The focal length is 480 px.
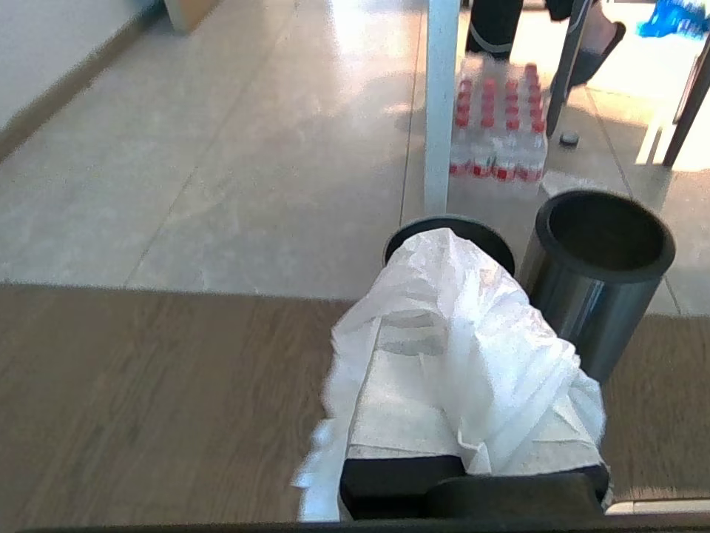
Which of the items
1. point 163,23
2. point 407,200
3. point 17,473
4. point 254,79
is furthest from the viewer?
point 163,23

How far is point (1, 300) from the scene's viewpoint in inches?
45.01

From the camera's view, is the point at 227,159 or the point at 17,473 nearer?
the point at 17,473

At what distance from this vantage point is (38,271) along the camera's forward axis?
3.935 feet

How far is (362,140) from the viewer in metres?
1.519

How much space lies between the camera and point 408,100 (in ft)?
5.526

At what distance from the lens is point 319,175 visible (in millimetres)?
1403

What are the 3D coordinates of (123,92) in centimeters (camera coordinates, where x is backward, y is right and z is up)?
(-184.2, -84.8, 64.2)

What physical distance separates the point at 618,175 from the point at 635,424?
76.6 cm

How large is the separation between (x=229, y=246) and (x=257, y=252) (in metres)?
0.077

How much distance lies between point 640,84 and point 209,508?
73.18 inches

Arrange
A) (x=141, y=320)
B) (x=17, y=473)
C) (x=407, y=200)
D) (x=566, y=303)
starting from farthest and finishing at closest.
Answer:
(x=407, y=200) > (x=141, y=320) > (x=17, y=473) > (x=566, y=303)

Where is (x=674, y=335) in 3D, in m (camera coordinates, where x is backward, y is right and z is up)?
(-0.927, 0.655, -0.142)

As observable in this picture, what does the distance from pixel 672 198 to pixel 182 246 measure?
128.4 cm

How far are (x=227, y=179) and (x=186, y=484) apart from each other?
859mm

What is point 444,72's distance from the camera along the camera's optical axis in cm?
67.7

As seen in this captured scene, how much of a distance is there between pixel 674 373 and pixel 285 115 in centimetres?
136.0

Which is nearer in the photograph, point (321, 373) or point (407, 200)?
point (321, 373)

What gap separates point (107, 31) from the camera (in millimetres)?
2010

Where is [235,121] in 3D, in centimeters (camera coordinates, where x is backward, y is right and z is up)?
(-164.3, -39.6, 48.3)

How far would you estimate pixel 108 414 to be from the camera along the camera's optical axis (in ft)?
3.014

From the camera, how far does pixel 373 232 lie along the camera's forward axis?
1.212 metres

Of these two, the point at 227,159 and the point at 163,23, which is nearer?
the point at 227,159
